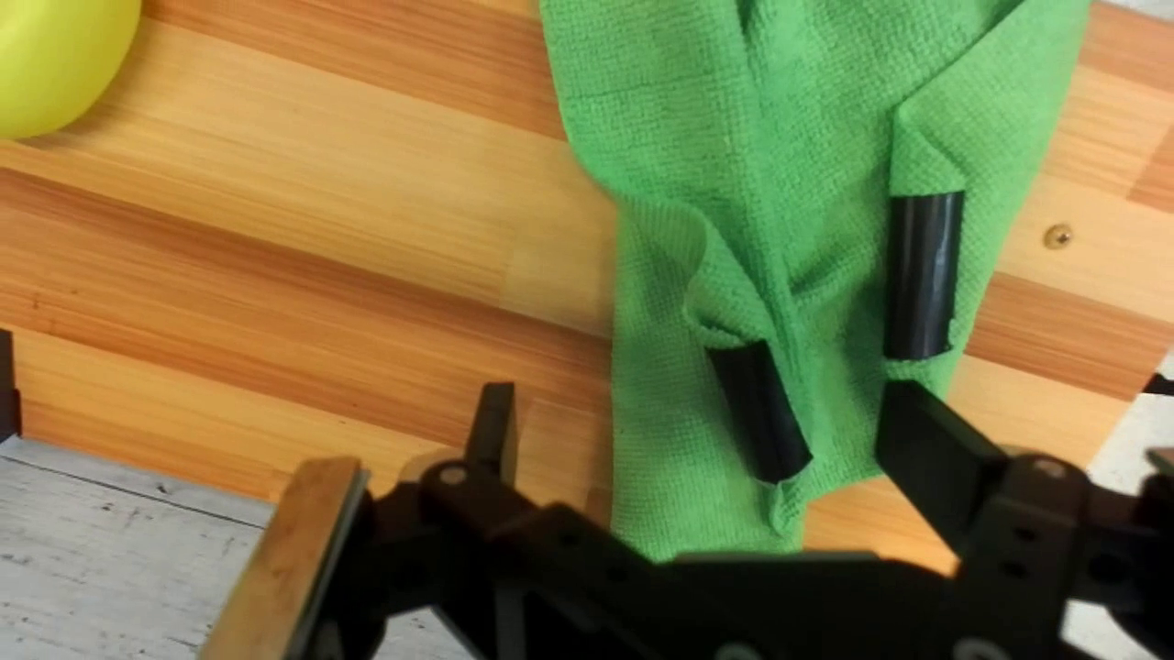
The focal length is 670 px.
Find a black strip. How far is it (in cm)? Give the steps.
Pixel: (772, 443)
Opposite edges: (734, 419), (787, 398)
Size in the image = √((787 - 734)² + (419 - 398)²) = 57 px
True size ≈ 1.6 cm
Depth = focal length · true size / size in the image = 670 · 1.6 / 57 = 18.8 cm
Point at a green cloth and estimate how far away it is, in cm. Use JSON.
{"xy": [764, 113], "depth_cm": 18.6}
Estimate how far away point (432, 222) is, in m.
0.223
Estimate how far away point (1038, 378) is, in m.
0.224
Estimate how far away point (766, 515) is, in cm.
22.3
